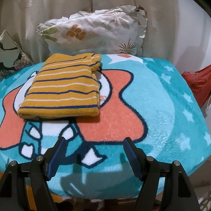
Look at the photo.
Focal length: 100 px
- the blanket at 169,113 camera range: 22.6 centimeters
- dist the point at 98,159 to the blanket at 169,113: 20.9 centimeters
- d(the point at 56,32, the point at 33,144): 42.7 centimeters
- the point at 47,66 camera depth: 25.5 centimeters
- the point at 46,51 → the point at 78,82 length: 40.3 centimeters
